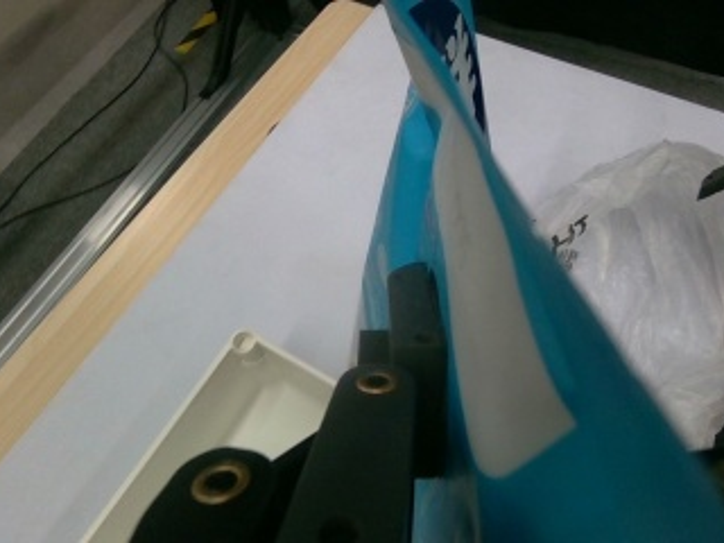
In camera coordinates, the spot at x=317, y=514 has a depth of 5.0 cm.
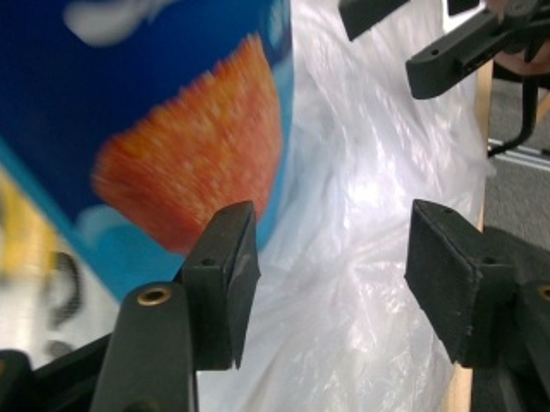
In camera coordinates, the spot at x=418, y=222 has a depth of 9.2 cm.
